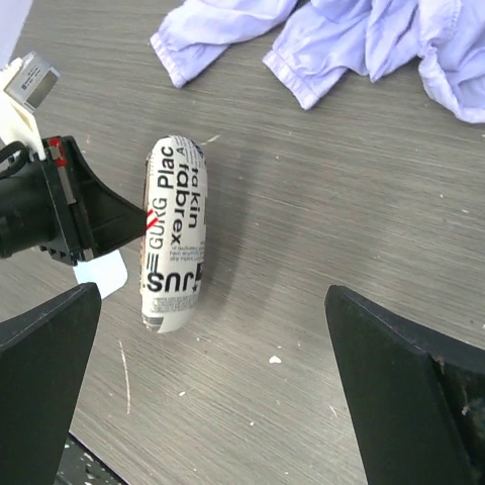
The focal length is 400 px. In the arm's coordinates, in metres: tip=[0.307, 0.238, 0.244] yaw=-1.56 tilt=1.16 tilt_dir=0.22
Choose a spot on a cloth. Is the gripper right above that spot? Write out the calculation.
Cloth: pixel (481, 50)
Going straight down, the gripper lands at: (329, 322)
Offset right in the picture: about 0.138 m
Offset up in the picture: about 0.203 m
Picture right, in the arm's axes = (cos(yaw), sin(yaw)) = (cos(-1.56), sin(-1.56)) = (0.011, -1.000)
Picture up, in the arm's axes = (-sin(yaw), cos(yaw)) = (1.000, 0.011)
Move = offset right * picture right + offset up * picture up = 0.138 * (0.011, -1.000) + 0.203 * (1.000, 0.011) = (0.205, -0.136) m
Target = tip + move = (0.307, 0.238) + (0.205, -0.136) = (0.512, 0.102) m
Distance to move = sqrt(0.205^2 + (-0.136)^2) = 0.246 m
Lined up (within 0.02 m)? 0.246 >= 0.02, so no
